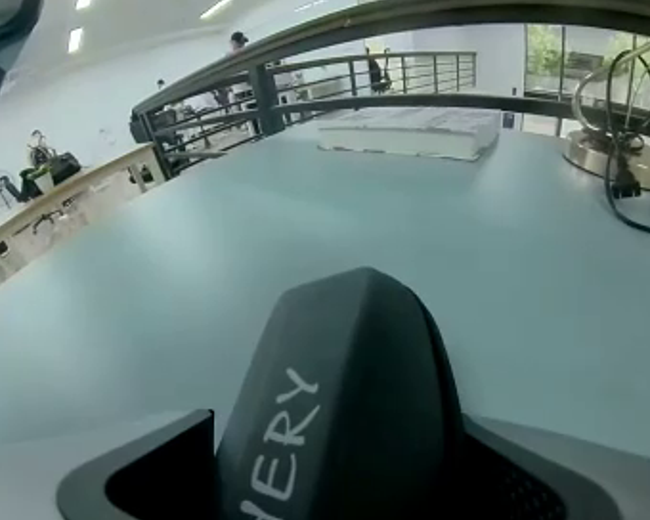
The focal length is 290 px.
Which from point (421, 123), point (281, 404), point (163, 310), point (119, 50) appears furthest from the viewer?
point (119, 50)

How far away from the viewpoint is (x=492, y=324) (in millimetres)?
132

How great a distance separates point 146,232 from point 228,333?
0.780 feet

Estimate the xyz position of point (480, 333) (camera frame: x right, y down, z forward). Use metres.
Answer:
(0.077, 0.036, 0.129)

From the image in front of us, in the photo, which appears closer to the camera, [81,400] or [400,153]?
[81,400]

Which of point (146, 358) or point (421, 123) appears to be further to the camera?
point (421, 123)

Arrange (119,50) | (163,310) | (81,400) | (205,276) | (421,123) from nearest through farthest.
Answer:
(81,400) → (163,310) → (205,276) → (421,123) → (119,50)

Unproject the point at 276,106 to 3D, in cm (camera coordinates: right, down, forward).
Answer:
(-17.1, -54.1, 94.6)

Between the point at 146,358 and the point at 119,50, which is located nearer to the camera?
the point at 146,358

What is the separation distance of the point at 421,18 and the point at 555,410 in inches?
26.84

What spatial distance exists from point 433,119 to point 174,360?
407 millimetres

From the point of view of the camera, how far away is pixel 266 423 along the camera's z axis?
88mm

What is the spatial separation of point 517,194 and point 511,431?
0.728ft

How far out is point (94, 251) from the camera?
0.311 m

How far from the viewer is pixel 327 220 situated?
24.9 cm

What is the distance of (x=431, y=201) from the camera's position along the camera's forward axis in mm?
246

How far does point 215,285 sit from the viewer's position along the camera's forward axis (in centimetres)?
20.2

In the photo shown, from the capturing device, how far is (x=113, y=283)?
9.27 inches

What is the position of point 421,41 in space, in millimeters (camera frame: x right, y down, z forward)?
(1555, -3610, 3985)

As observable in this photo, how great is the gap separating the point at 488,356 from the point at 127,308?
0.245m

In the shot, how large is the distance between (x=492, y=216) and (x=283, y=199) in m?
0.204

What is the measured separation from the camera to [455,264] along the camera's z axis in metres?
0.173

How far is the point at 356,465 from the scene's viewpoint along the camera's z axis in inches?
2.89
